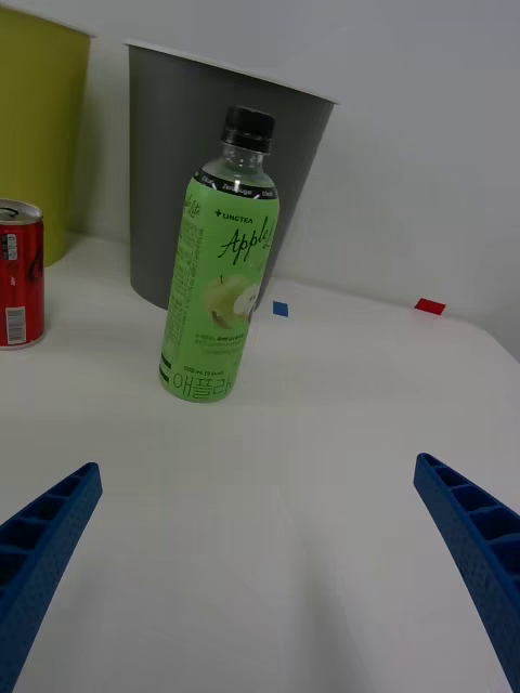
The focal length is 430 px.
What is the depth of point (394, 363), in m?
0.475
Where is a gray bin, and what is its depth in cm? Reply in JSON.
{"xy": [178, 172], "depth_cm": 37.2}
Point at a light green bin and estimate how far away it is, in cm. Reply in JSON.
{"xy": [38, 129], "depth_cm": 37.9}
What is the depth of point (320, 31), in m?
0.455
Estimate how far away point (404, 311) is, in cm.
62.1
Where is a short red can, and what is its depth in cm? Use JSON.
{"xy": [20, 276], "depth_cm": 30.4}
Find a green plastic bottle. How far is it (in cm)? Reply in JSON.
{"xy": [217, 276], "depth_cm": 27.7}
